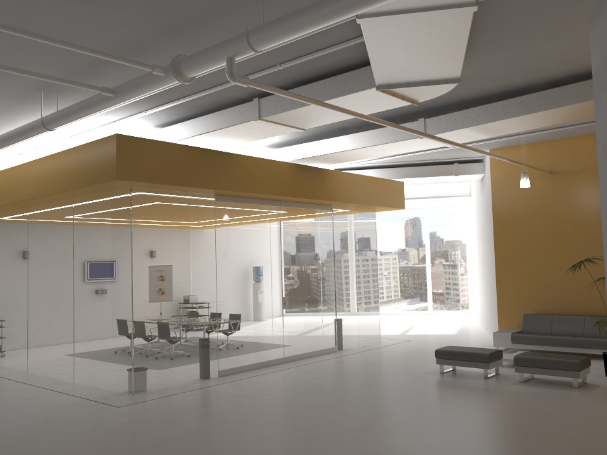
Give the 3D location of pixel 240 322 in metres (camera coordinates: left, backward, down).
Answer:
(1.17, -10.79, 1.78)

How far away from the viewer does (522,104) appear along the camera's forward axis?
332 inches

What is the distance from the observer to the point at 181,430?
7006mm

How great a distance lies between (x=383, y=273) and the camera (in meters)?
21.6

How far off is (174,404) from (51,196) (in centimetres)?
435

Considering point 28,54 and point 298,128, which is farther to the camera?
point 298,128

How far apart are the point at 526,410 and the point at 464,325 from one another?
33.5 feet

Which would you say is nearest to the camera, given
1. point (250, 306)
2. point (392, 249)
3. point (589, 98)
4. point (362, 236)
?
point (589, 98)

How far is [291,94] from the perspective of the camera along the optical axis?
20.3 feet

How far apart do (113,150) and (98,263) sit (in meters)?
2.23

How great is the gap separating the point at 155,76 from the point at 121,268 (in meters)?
4.04

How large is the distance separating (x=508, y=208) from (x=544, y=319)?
8.54 feet

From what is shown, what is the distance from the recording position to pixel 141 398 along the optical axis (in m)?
8.83

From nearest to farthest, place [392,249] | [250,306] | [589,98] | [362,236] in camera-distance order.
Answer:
1. [589,98]
2. [250,306]
3. [362,236]
4. [392,249]

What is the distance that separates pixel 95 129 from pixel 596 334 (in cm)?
1026

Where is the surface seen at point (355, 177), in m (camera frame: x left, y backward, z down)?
(-1.16, -12.95, -1.12)

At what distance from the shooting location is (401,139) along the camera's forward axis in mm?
9790

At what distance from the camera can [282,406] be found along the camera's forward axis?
8.03 metres

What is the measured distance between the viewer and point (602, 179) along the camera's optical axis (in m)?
5.19

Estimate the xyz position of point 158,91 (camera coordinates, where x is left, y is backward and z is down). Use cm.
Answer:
(203, -808, -191)

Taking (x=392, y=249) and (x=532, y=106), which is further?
(x=392, y=249)

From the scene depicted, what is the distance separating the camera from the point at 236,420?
289 inches

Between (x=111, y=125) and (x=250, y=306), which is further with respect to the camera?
(x=250, y=306)
